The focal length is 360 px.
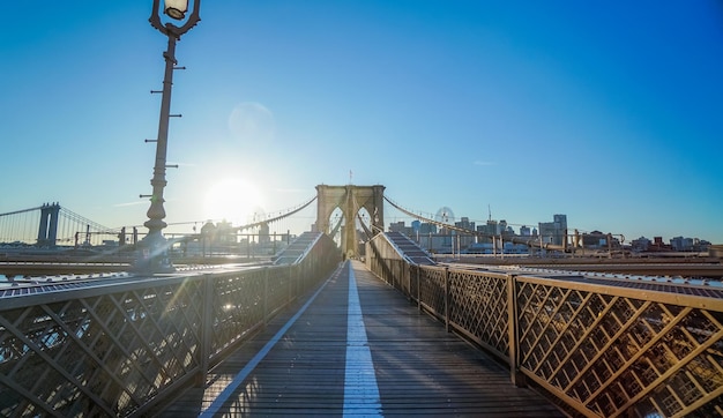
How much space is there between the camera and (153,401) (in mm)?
2969

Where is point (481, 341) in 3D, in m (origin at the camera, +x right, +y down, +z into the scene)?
(1.67, 1.85, 5.01)

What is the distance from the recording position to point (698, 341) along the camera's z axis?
6.84 ft

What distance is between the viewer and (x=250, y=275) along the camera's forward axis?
19.5 feet

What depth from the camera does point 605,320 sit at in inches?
106

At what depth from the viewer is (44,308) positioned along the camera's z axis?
199 cm

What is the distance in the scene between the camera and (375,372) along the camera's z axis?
169 inches

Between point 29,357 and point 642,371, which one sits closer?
point 29,357

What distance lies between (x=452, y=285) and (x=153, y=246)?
15.6 ft

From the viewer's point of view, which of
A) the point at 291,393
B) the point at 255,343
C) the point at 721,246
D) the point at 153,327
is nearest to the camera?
the point at 153,327

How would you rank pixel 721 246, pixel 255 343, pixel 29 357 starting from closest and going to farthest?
pixel 29 357 < pixel 255 343 < pixel 721 246

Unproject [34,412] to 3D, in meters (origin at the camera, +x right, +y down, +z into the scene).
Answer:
(-1.85, 1.15, 2.02)

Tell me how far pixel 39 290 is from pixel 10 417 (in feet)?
2.19

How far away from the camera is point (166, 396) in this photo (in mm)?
3291

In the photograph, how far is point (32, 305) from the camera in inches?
74.4

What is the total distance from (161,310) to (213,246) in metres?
21.1

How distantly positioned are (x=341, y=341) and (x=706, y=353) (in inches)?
185

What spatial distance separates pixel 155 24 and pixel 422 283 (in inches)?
289

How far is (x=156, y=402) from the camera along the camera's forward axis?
9.93ft

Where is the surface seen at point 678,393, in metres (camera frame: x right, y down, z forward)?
(1.88, 1.09, 2.12)

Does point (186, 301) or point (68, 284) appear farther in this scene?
point (186, 301)

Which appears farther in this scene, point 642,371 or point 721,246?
point 721,246

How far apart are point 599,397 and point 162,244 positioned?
4781 mm
